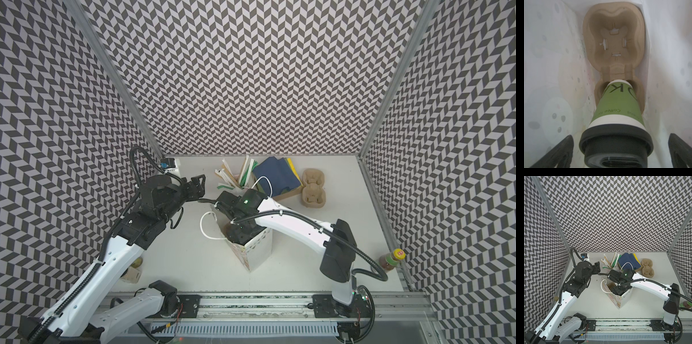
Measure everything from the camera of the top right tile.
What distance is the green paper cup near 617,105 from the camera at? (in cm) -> 11.4 cm
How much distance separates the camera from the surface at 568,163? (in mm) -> 86 mm
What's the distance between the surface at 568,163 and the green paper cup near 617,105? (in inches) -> 2.8 in
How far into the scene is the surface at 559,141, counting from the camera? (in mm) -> 153 mm
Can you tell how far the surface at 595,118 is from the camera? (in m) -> 0.109 m
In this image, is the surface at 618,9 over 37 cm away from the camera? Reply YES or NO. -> NO
